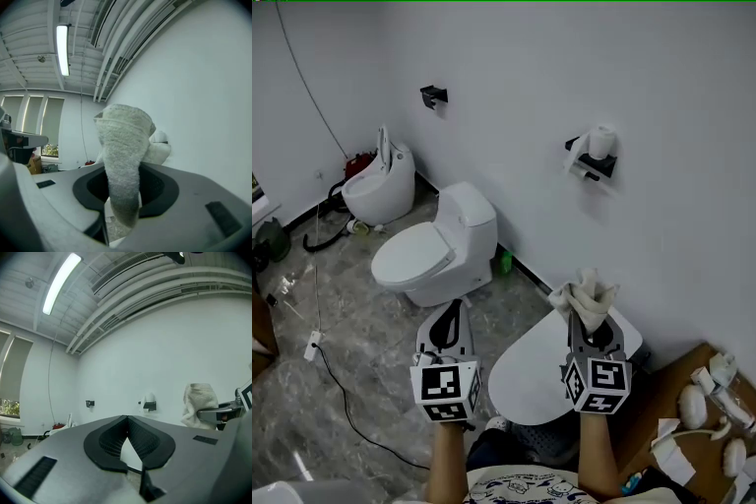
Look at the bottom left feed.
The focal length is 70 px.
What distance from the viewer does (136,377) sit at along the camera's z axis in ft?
3.15

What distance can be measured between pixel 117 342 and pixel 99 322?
0.59 m

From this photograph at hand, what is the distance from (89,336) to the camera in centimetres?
196.9

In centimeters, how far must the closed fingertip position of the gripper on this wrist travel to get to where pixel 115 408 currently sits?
104.5

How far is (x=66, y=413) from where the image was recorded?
5.517 feet

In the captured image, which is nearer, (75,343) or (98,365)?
(98,365)

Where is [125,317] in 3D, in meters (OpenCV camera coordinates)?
(-0.019, -1.200, 1.238)

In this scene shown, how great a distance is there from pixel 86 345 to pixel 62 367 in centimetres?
105.7

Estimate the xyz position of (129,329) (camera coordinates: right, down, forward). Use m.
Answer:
(0.057, -0.910, 1.231)

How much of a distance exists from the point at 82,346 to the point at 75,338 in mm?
822

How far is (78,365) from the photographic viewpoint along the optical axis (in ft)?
7.52

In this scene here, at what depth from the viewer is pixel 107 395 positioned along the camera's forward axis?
121.0 centimetres

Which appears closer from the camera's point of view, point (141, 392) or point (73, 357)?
point (141, 392)

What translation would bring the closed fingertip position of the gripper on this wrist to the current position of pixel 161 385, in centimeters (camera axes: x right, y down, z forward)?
(37.8, 3.2, 66.2)

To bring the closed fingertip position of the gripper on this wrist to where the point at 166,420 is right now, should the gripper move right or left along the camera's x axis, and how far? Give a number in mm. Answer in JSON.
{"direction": "right", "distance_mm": 417}

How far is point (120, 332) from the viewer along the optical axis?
52.83 inches

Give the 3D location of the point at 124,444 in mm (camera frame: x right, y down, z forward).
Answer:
(-28, 944, 853)

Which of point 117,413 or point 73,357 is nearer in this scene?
point 117,413

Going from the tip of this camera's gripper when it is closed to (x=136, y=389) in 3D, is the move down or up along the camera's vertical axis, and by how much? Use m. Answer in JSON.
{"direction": "down", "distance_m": 0.095}

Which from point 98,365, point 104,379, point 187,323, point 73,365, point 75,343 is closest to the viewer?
point 187,323

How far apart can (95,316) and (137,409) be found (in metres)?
1.71

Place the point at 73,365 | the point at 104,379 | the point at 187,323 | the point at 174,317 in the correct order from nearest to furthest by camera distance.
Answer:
the point at 187,323 → the point at 174,317 → the point at 104,379 → the point at 73,365

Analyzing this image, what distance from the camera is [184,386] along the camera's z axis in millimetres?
634

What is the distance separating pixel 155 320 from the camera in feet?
3.11

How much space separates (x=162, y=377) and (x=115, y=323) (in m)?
1.46

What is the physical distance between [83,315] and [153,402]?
2.25 m

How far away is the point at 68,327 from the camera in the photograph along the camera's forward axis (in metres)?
1.52
